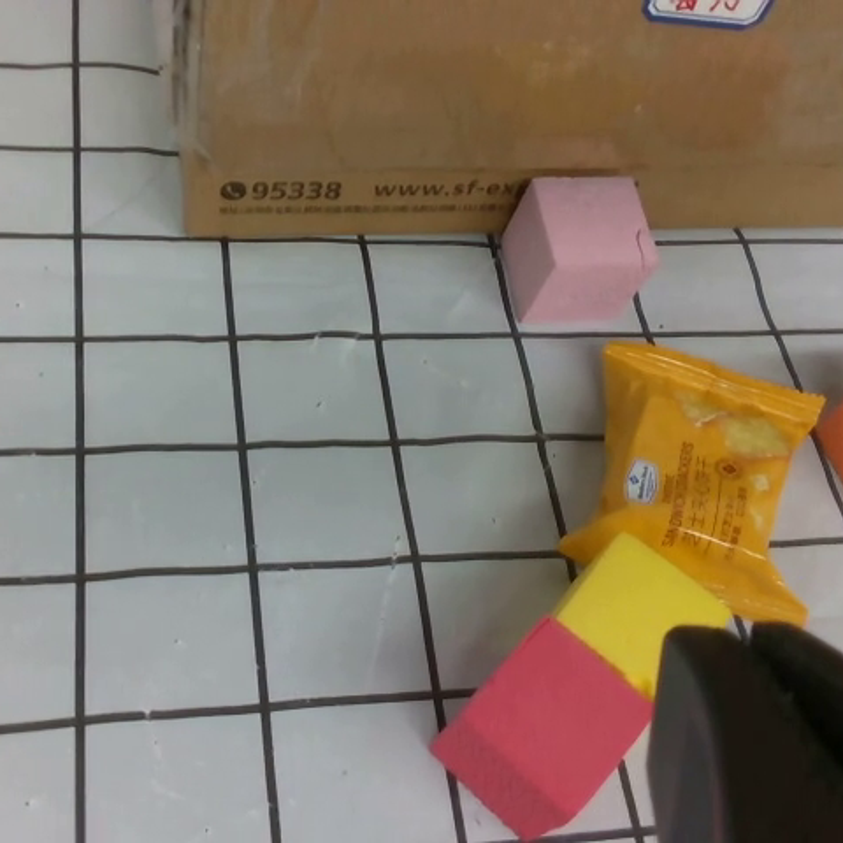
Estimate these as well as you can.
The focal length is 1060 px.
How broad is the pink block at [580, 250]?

about 5.4 centimeters

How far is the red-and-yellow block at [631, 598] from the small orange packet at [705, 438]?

about 6.8 centimeters

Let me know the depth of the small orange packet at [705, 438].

about 33.2 centimeters

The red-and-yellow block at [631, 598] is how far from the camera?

about 29.3 centimeters

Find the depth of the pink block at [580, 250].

about 35.6 centimeters

